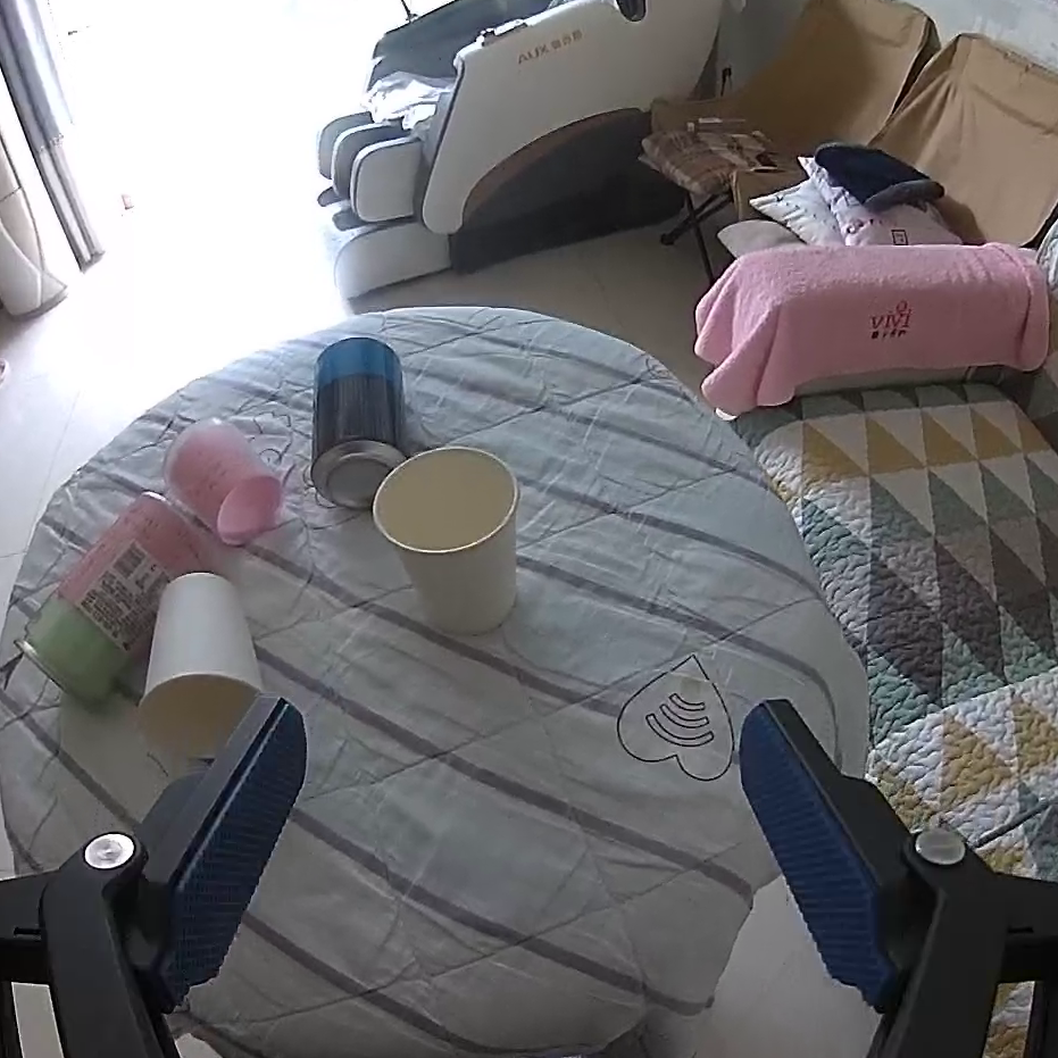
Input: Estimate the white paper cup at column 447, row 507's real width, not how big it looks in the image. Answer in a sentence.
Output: A gripper closing on the white paper cup at column 447, row 507 needs an opening of about 2.5 inches.
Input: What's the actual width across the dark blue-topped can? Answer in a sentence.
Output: A grasp on the dark blue-topped can requires a jaw opening of about 2.4 inches.
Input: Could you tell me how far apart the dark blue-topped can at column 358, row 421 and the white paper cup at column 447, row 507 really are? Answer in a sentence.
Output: The real-world distance between the dark blue-topped can at column 358, row 421 and the white paper cup at column 447, row 507 is approximately 4.6 inches.
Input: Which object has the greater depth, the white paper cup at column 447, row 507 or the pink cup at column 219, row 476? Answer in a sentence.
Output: Between the white paper cup at column 447, row 507 and the pink cup at column 219, row 476, the more distant from the lens is the pink cup.
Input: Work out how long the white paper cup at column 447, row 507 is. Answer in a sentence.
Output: The longest side of the white paper cup at column 447, row 507 is approximately 4.0 inches.
